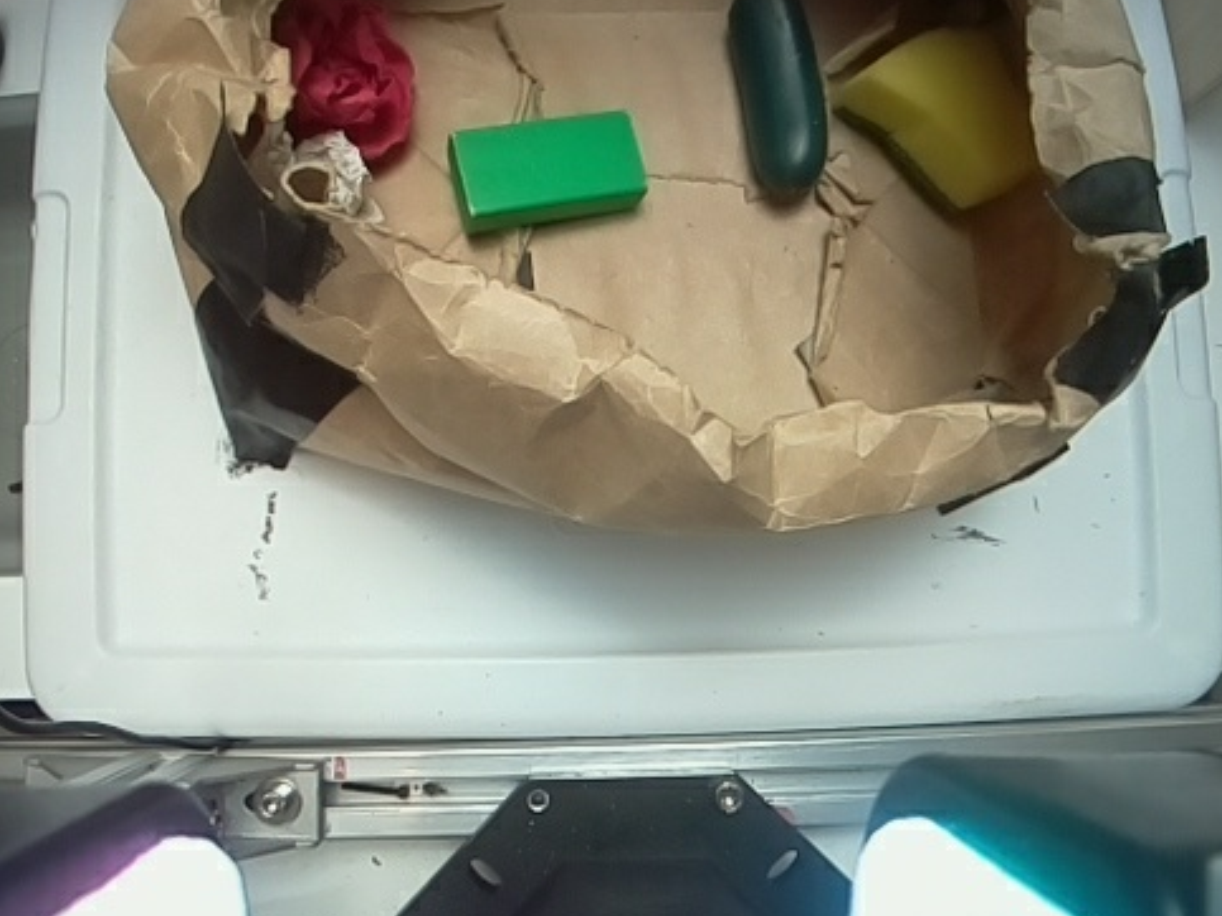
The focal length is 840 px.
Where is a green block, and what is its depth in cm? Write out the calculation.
Pixel: (552, 170)
Opposite edges: (455, 184), (638, 156)
Size in pixels = √((638 − 455)² + (184 − 156)²) = 185 px
Physical size ≈ 6.0 cm
Distance = focal length × physical size / size in pixels = 840 × 6.0 / 185 = 27.2 cm
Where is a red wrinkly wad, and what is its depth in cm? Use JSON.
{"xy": [350, 69], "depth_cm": 24.8}
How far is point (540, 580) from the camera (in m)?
0.269
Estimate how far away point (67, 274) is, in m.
0.277
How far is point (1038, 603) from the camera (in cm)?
26.7
